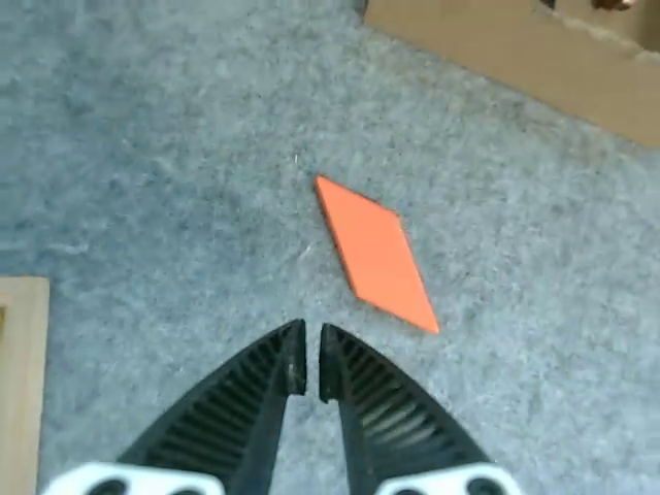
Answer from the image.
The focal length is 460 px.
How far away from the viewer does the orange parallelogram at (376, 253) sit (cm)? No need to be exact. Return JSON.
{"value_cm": 18}

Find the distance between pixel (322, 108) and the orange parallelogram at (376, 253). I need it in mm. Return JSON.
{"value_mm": 64}

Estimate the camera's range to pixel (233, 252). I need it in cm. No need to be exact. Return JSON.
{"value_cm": 18}

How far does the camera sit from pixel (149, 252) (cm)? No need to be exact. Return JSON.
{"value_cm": 17}

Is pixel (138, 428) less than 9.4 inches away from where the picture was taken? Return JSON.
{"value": true}

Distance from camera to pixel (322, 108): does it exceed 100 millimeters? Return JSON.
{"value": true}

